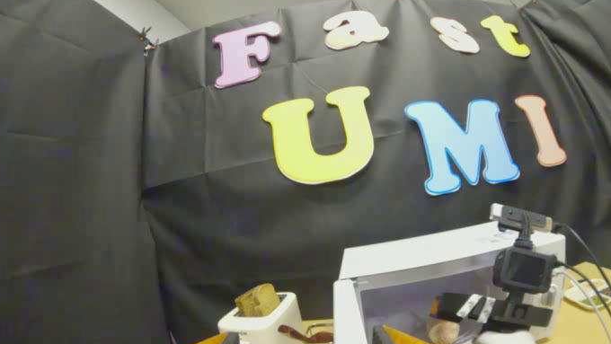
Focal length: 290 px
**Question:** Report the depth value at the point at 354,67.
**Answer:** 0.987 m.

**Question:** Distance of the point at 168,326 relative to the point at 473,117?
**Answer:** 1.392 m.

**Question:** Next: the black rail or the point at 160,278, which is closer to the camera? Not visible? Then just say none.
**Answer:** none

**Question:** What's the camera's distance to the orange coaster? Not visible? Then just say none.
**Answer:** none

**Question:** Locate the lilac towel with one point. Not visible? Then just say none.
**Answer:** none

**Question:** Find a white microwave. Give the pixel, then the depth in m. Not visible? Then just say none.
**Answer:** 446,250, 0.480 m

